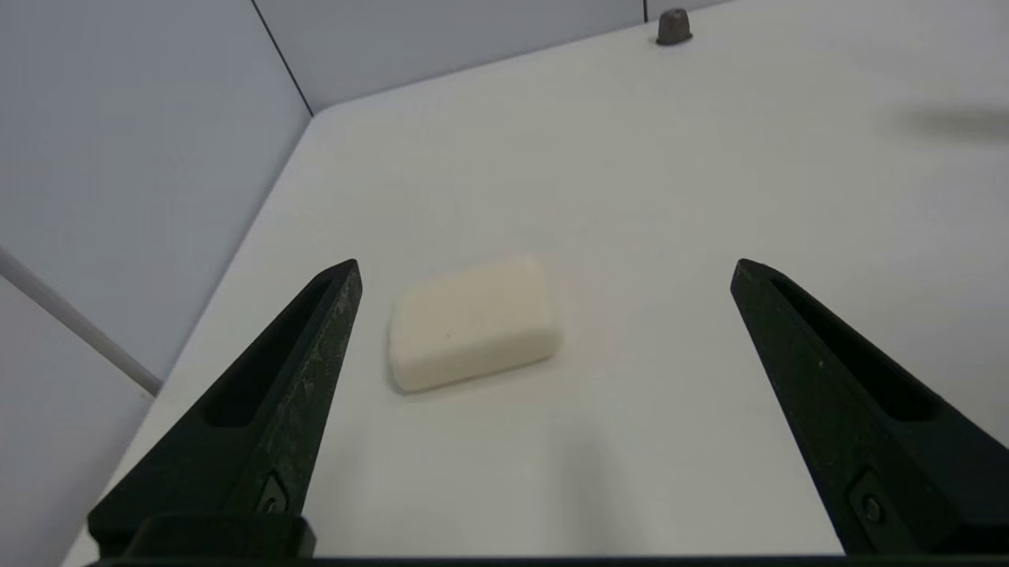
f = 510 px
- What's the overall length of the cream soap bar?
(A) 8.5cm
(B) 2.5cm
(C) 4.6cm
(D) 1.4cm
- A
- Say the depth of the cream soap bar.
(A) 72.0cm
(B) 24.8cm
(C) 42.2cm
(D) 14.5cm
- B
